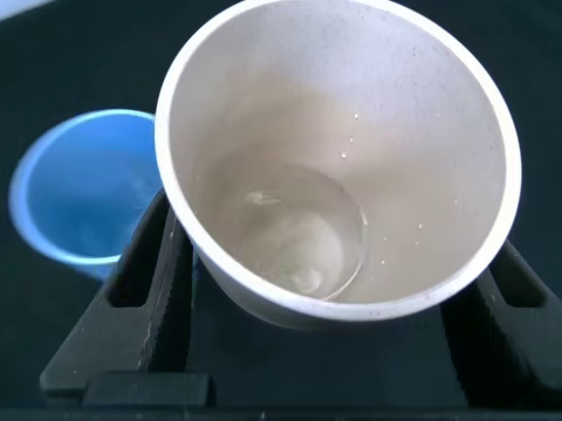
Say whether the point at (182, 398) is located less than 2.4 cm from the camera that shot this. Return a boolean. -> False
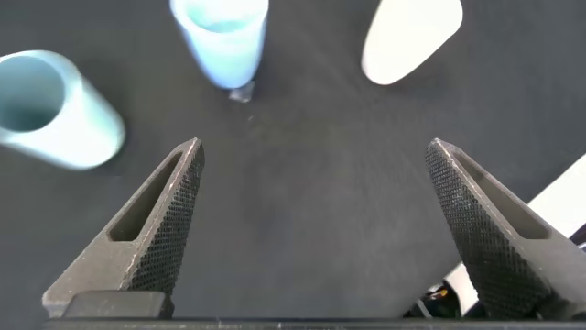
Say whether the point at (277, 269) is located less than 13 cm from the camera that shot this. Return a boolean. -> False
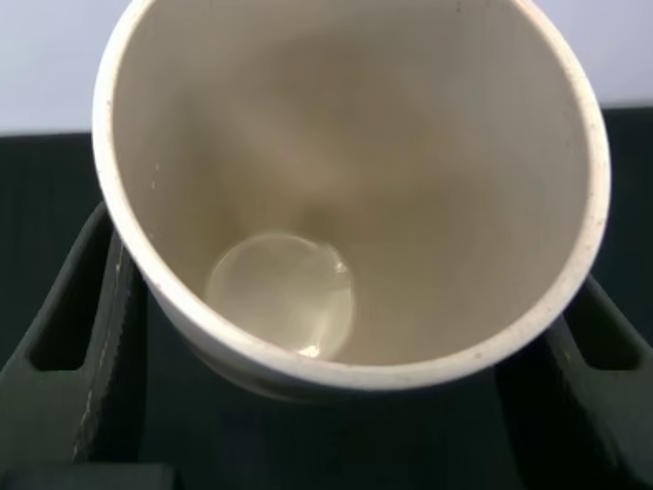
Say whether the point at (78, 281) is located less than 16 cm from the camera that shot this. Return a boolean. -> True
